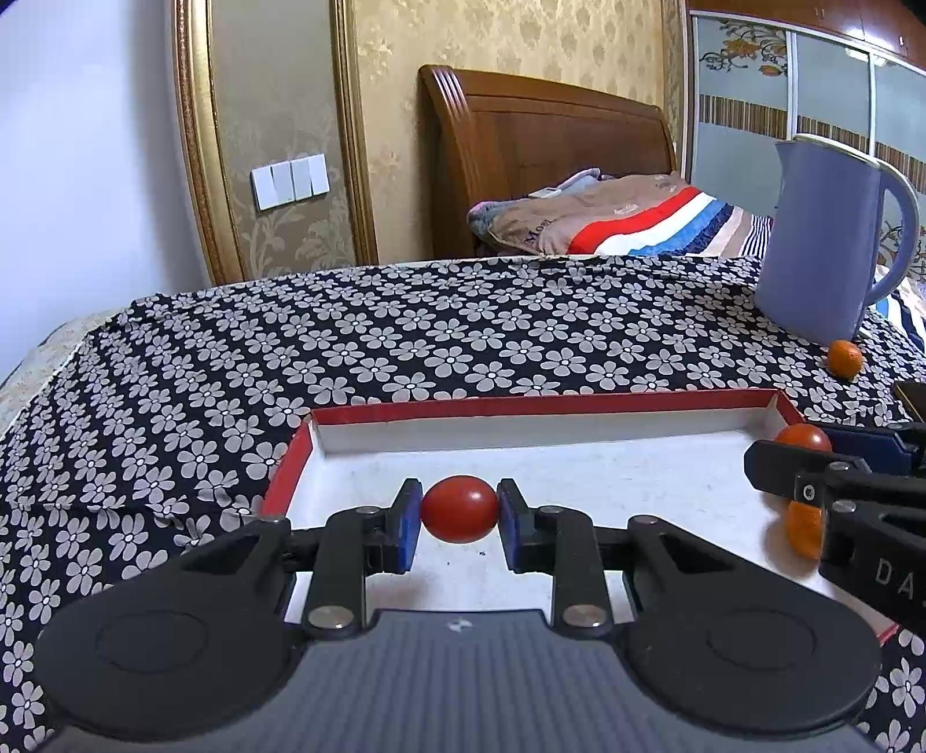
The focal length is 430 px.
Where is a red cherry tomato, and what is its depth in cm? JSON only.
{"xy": [461, 505], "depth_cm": 12.9}
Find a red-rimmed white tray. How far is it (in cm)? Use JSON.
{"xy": [612, 459], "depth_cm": 25.0}
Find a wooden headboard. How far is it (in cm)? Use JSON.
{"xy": [513, 134], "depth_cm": 114.3}
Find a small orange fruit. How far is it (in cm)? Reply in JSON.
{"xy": [802, 519], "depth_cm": 17.3}
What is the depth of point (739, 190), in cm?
254.3
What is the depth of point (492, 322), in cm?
40.7
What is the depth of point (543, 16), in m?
1.14
